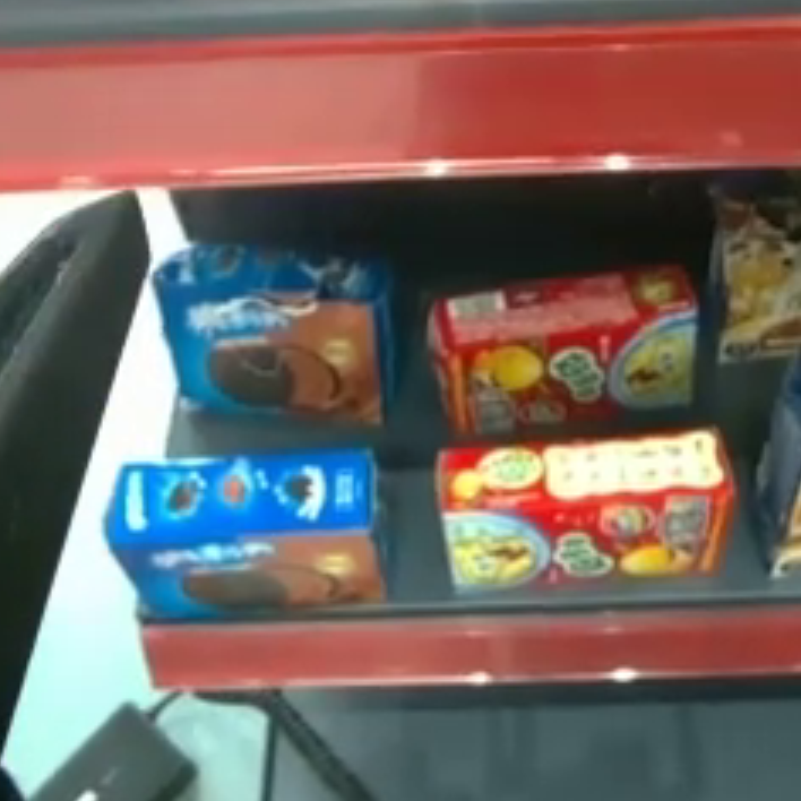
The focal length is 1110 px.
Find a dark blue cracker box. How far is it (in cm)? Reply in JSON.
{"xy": [235, 531], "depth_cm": 52.3}
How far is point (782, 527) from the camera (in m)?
0.556
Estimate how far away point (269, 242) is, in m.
0.647
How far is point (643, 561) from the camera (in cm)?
57.3
